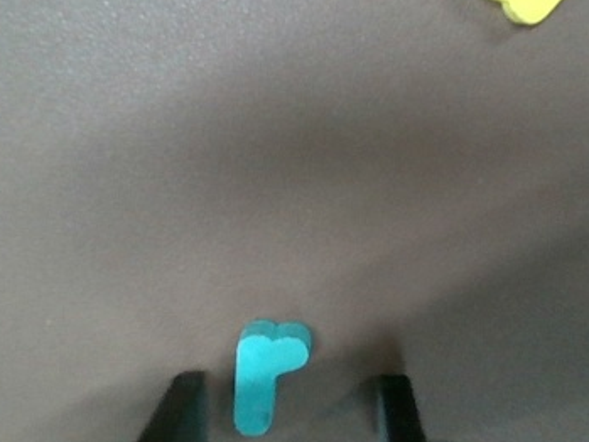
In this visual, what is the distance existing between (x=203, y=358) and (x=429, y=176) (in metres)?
0.07

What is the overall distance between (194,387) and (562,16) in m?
0.12

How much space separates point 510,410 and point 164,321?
8.6 cm

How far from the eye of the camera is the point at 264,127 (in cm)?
14.5

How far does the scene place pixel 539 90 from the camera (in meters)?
0.14

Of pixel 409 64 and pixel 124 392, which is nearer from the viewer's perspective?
pixel 409 64

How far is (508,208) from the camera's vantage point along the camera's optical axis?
5.78 inches

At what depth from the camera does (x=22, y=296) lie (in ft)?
0.52

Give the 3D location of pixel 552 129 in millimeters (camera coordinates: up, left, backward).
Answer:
(21, -58, -142)

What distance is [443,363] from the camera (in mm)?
157

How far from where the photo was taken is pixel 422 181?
0.15 meters

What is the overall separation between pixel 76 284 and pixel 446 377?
0.294 ft

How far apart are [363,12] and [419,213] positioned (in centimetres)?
4.6

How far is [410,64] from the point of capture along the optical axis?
0.14 metres

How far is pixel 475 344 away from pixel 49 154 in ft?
0.35

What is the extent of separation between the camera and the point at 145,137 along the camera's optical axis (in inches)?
5.77

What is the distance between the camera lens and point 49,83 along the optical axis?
144 millimetres

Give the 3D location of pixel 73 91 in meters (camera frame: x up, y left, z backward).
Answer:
(0.029, 0.048, -0.145)

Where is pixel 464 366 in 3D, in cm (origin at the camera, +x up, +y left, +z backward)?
(-3.5, -4.1, -15.7)
